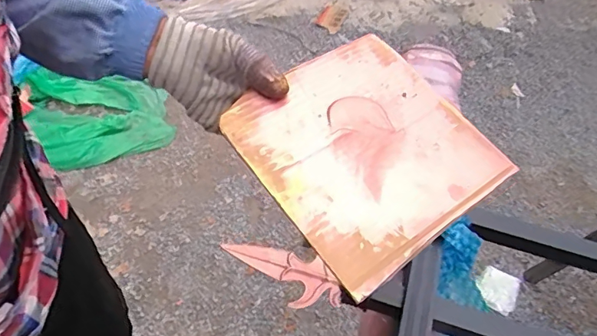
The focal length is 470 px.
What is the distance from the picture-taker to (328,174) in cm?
34.8

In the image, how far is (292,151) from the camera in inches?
14.01

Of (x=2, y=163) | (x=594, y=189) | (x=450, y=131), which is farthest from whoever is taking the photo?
(x=594, y=189)

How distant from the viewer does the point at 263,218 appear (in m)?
1.321

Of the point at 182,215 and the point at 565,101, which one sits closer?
the point at 182,215

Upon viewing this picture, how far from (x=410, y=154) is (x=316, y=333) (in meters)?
0.850

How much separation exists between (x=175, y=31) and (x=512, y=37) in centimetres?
227.1

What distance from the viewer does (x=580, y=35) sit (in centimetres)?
249.9

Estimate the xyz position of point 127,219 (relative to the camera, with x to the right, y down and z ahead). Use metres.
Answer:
(-0.460, 0.137, 1.278)

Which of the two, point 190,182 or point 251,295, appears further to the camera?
point 190,182

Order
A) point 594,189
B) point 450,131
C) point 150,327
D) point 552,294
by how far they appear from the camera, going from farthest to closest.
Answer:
point 594,189 > point 552,294 > point 150,327 > point 450,131

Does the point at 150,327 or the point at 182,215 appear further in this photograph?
the point at 182,215

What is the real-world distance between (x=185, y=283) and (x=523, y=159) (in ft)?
3.825

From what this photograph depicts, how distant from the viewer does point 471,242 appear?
1.708 feet

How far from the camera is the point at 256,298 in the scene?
1.163 meters

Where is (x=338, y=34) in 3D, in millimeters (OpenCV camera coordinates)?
(169, -570, 2033)

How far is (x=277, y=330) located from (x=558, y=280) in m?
0.740

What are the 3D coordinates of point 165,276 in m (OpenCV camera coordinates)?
(-0.333, 0.272, 1.188)

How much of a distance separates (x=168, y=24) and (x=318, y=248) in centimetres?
20.7

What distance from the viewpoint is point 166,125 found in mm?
1514

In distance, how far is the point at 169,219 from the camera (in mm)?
1284

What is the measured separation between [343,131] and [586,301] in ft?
3.796

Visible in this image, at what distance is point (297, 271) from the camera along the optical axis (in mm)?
508
